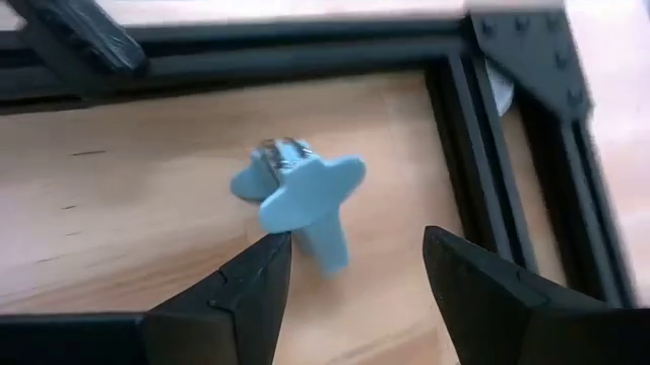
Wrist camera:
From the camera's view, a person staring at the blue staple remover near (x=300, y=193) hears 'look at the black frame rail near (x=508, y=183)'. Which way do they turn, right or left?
Right
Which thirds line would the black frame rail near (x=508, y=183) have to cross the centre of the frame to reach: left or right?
Left
